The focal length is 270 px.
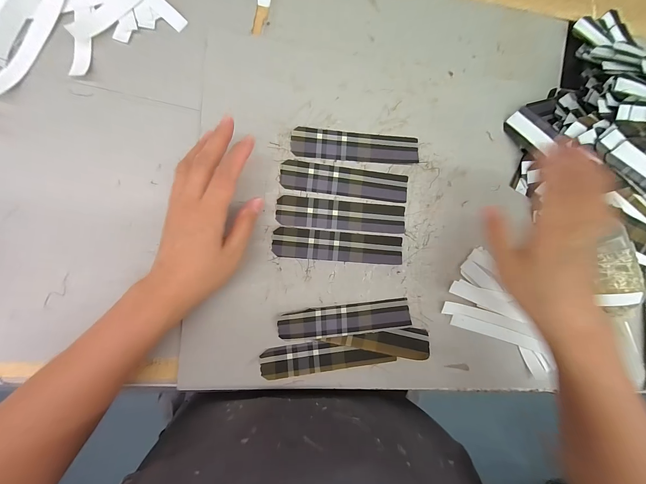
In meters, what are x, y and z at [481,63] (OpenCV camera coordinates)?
(0.190, -0.214, 0.325)

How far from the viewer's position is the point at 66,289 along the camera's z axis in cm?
25.6

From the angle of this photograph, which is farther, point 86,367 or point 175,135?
point 175,135

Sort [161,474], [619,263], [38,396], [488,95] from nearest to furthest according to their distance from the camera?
[161,474]
[38,396]
[619,263]
[488,95]

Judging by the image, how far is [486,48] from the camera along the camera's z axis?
327 millimetres

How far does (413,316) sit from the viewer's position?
30.3cm

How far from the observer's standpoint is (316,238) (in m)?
0.294

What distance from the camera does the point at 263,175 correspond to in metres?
0.288

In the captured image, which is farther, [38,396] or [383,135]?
[383,135]

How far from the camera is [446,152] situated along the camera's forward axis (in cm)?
31.5

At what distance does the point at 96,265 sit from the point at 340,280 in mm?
241

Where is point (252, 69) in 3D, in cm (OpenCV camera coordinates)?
(-7.5, -18.2, 28.7)

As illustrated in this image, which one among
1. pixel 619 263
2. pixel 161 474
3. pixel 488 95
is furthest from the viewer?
pixel 488 95

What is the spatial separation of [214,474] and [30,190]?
0.974ft

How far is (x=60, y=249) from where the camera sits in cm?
25.6

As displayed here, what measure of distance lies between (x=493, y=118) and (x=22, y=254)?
1.694 feet

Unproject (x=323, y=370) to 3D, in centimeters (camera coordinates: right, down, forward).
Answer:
(0.1, 13.5, 28.6)

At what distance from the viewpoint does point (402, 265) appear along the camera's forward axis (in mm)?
303

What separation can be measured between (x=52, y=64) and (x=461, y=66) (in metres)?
0.428

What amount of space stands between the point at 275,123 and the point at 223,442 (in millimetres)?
284

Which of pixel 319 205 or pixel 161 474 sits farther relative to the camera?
pixel 319 205

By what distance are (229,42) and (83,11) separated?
0.134 meters

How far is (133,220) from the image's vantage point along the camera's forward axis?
0.882ft
